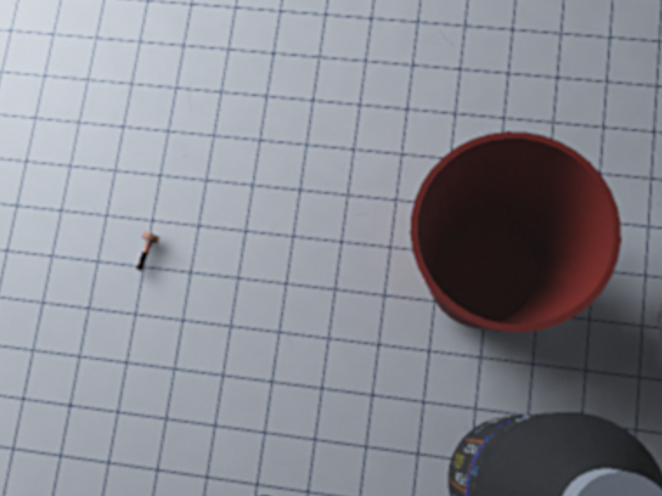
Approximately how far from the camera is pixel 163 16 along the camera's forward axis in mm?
431

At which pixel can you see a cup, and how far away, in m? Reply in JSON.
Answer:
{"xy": [514, 233], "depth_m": 0.380}

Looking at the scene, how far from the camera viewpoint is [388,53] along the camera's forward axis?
0.416m

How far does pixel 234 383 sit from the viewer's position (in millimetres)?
373

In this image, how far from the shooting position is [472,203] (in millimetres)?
360

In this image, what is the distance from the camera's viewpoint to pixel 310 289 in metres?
0.383

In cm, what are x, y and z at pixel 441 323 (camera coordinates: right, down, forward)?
(5.9, 4.1, 37.4)

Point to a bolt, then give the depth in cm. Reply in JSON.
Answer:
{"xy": [145, 250], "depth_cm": 38.8}

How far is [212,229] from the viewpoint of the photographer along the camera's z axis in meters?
0.395

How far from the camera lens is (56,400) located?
0.376 m

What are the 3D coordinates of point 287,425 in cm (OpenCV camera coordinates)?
(-2.3, 9.4, 36.6)

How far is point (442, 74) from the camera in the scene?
410 millimetres

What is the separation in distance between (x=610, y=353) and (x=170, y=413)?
0.235 metres
